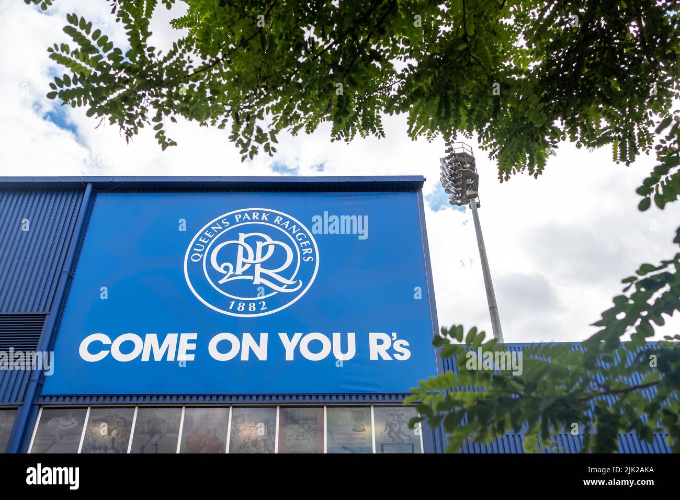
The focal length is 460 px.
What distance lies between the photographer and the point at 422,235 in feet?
49.8

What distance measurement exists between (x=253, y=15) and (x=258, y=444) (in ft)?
36.2

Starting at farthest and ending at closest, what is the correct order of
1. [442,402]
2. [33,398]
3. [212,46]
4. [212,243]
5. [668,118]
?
1. [212,243]
2. [33,398]
3. [212,46]
4. [668,118]
5. [442,402]

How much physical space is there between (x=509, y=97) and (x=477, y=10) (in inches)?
26.9

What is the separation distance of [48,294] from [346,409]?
9565 millimetres

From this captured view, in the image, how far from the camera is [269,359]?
12.8 meters

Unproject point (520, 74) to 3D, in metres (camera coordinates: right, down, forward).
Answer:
(1.46, -1.42, 3.68)

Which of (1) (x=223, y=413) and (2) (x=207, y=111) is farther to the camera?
(1) (x=223, y=413)

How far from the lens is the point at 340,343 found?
13141 millimetres

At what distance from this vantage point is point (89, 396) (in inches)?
476

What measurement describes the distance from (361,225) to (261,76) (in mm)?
12087

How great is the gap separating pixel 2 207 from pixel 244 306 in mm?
9297

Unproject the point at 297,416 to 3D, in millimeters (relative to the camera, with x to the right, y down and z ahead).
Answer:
(-1127, 4447, 12219)

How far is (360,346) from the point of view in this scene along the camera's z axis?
1307 centimetres

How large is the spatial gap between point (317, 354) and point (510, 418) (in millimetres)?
11449

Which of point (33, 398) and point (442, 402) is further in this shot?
point (33, 398)

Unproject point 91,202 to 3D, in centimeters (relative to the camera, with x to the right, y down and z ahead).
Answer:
(-859, -165, 1577)

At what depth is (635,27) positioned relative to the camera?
3633 millimetres

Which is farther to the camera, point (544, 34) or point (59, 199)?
point (59, 199)

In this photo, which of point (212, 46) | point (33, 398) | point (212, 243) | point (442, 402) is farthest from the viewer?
point (212, 243)

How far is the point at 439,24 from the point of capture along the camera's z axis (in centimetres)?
353

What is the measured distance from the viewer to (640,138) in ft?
14.1

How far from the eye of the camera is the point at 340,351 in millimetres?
13031
